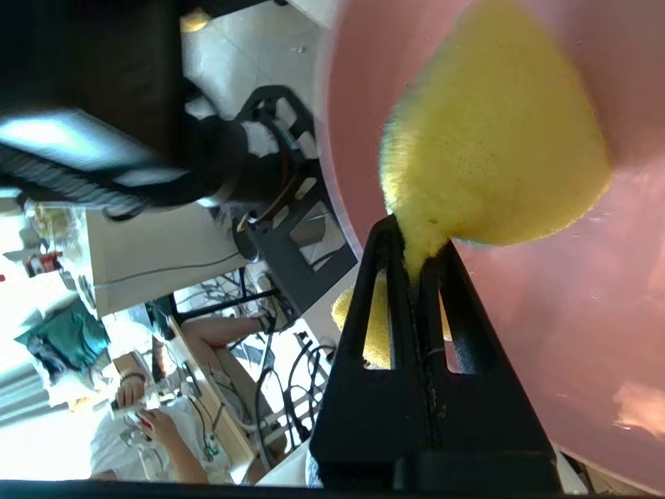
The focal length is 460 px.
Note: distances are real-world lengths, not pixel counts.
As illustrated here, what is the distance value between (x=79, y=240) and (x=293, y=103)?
117.6 cm

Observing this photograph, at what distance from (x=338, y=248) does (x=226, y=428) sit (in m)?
1.56

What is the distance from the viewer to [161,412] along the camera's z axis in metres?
1.81

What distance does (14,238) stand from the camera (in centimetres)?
338.7

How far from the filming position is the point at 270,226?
0.52 m

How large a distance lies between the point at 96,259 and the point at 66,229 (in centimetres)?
12.2

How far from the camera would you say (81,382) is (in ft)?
13.03

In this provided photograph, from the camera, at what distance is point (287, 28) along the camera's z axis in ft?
5.75

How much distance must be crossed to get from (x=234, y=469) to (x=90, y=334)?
2.74 m

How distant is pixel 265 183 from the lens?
46.5cm

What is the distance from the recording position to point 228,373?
81.42 inches

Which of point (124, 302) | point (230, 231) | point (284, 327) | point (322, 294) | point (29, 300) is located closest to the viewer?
point (322, 294)

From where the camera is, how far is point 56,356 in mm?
3847

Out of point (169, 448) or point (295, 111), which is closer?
point (295, 111)

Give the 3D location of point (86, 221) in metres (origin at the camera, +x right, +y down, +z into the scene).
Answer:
(-0.693, -0.078, 1.336)

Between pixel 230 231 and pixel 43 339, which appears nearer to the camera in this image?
pixel 230 231

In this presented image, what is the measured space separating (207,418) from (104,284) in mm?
713

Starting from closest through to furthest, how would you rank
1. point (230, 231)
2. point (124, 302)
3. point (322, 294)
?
point (322, 294)
point (124, 302)
point (230, 231)

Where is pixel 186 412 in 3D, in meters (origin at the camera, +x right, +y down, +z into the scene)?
(-0.585, 0.655, 1.868)

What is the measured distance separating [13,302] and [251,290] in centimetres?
233.6

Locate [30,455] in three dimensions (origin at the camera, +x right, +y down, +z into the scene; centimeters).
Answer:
(-240.4, 164.6, 378.2)

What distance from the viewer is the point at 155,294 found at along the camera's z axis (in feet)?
5.36

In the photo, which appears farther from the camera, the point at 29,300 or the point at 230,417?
the point at 29,300
